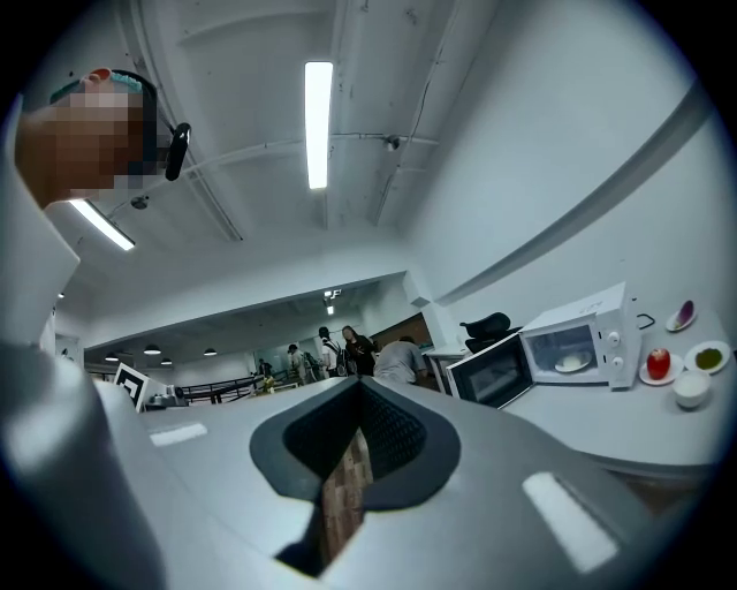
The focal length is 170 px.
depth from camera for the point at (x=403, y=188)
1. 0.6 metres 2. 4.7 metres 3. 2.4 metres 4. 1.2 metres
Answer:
3
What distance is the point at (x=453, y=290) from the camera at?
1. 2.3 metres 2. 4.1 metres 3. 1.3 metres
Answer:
1
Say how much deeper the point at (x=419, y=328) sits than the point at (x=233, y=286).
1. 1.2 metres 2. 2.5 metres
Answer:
1
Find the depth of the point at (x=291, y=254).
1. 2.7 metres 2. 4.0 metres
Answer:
1
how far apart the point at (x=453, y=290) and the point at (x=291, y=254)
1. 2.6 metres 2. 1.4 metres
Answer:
1
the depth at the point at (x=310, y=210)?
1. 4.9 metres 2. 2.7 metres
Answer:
2
